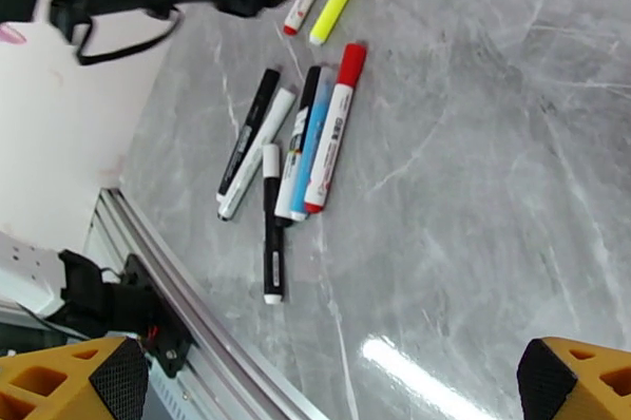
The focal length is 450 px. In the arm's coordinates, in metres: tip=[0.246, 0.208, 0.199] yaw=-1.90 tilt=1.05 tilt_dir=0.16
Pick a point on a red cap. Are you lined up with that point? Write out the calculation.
Red cap: pixel (350, 65)
Going straight down, the gripper lands at: (542, 326)
Gap right in the picture ≈ -0.124 m
Gap up in the picture ≈ 0.218 m
Picture right, in the arm's axes = (cos(yaw), sin(yaw)) = (cos(-1.90), sin(-1.90)) = (-0.323, -0.946)
Picture up, in the arm's axes = (-sin(yaw), cos(yaw)) = (0.946, -0.323)
Move = gap right * picture right + gap up * picture up = -0.124 * (-0.323, -0.946) + 0.218 * (0.946, -0.323) = (0.246, 0.047) m
New position = tip + move = (0.246, 0.208) + (0.246, 0.047) = (0.492, 0.255) m
Length of the move = sqrt(0.246^2 + 0.047^2) = 0.250 m
Lined up (within 0.02 m)? 0.250 >= 0.02, so no
